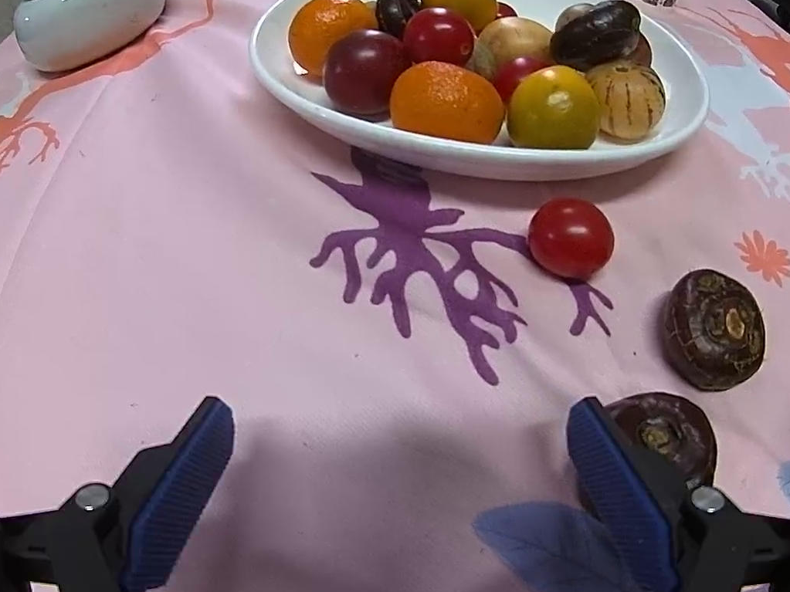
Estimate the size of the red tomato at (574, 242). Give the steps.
Actual size ≈ 3.0 cm
Edge pixels: (539, 208), (600, 268)
Apparent size = √((600 - 539)² + (268 - 208)²) = 86 px
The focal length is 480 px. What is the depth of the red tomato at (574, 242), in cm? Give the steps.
Depth = focal length × actual size / apparent size = 480 × 3.0 / 86 = 16.7 cm
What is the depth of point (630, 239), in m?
0.178
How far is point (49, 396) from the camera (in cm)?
13.1
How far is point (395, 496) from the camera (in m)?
0.122
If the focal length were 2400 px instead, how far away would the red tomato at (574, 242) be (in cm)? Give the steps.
Depth = focal length × actual size / apparent size = 2400 × 3.0 / 86 = 83.7 cm
